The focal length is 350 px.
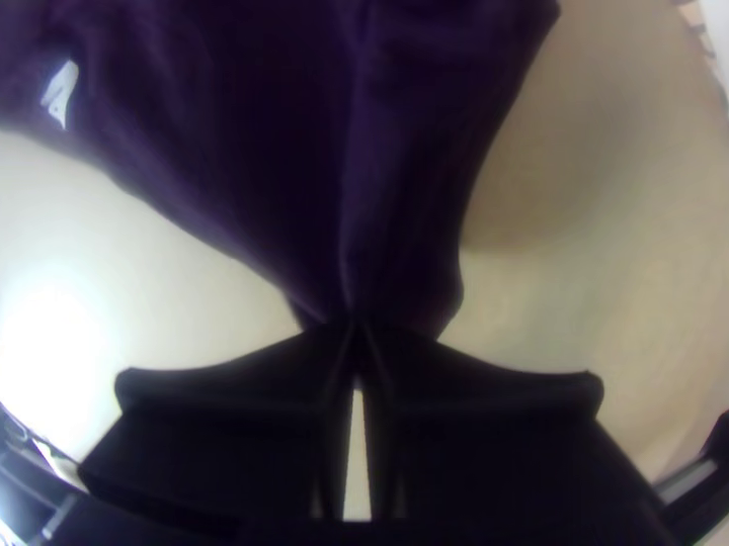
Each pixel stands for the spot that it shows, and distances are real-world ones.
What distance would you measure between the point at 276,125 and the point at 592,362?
231mm

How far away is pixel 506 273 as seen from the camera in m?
0.166

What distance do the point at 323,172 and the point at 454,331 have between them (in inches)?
4.11

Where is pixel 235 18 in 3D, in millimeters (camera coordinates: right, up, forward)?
(-65, 123, 129)

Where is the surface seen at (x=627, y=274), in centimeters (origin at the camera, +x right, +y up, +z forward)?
(15.5, -0.6, 16.3)

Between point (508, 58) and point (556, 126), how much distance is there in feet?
0.133

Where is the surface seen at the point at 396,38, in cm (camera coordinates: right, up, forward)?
(1.5, 10.3, 12.8)

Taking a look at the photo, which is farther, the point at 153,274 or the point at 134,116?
the point at 153,274

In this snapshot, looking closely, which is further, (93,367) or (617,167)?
(93,367)

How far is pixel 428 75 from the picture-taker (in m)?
0.134

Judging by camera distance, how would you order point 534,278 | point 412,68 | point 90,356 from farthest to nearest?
point 90,356 > point 534,278 > point 412,68

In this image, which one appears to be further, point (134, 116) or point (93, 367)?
point (93, 367)

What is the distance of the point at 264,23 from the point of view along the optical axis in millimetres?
130

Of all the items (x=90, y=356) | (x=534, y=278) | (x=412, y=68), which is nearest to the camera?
(x=412, y=68)

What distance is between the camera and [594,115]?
0.134 m

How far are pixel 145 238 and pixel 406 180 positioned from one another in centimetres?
14.7

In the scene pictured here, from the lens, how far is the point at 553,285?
0.548ft

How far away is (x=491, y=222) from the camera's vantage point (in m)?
0.157

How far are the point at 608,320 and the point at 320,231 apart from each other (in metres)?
0.177

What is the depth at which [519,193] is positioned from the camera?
15.1 cm

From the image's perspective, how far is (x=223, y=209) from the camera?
0.517 feet

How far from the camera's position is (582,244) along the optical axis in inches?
6.22

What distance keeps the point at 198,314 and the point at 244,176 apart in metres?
0.086
